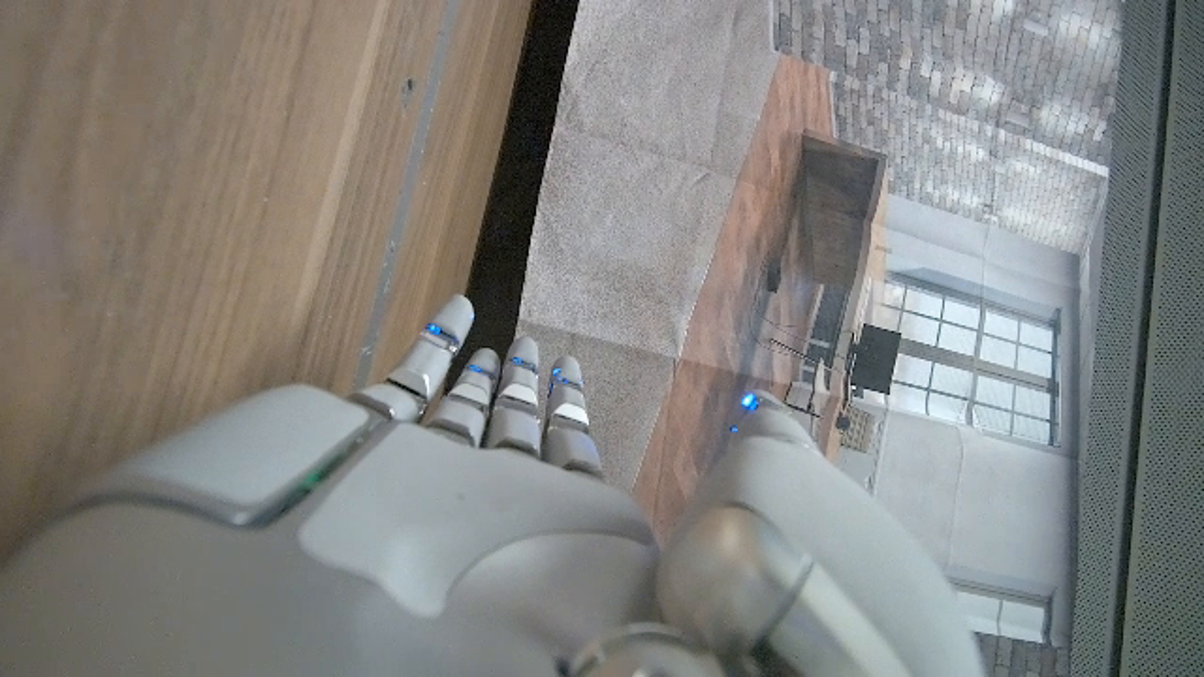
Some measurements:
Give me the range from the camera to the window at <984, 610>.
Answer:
54.8cm
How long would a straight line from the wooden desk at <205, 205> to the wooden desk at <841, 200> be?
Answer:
62.3cm
